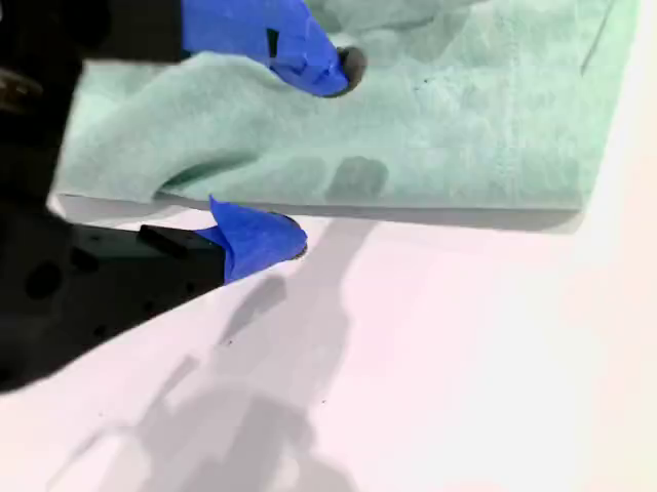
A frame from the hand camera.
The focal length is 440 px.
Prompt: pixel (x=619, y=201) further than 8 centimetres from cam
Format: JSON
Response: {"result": true}

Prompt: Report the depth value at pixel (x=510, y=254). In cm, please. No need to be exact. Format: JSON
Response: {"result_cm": 15}

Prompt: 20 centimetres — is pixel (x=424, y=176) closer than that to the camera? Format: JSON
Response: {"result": true}

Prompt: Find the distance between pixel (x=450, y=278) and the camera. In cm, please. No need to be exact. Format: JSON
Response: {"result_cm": 15}

